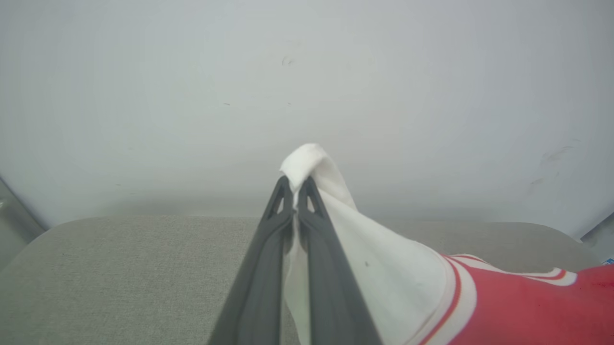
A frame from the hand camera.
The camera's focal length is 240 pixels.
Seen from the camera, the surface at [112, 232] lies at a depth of 344 mm.
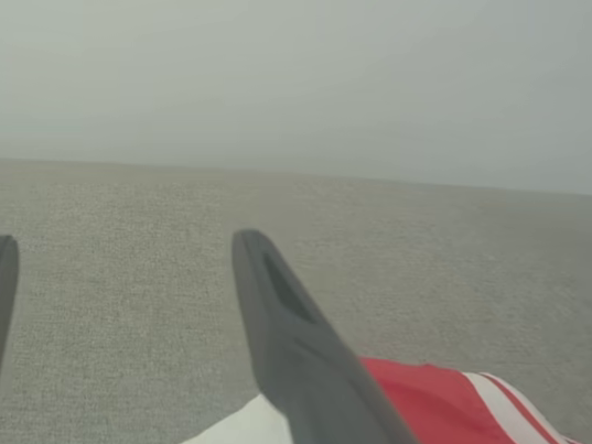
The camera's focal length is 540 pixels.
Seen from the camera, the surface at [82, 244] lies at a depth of 338 mm.
